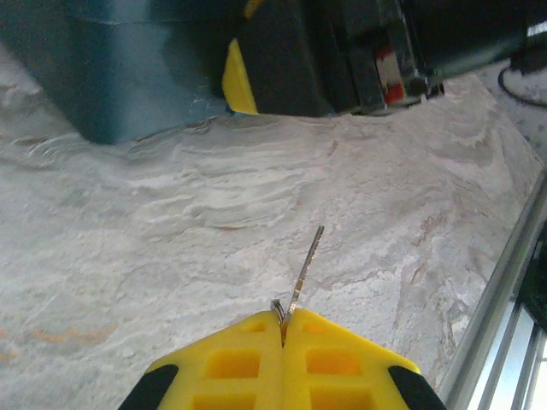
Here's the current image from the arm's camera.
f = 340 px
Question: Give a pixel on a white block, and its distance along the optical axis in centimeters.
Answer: No white block in view, so I can't say.

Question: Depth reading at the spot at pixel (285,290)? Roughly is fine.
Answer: 21 cm.

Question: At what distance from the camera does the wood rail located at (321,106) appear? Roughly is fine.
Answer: The camera can't see the wood rail from here.

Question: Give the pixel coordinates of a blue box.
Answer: (129,77)

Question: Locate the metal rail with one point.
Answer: (500,291)

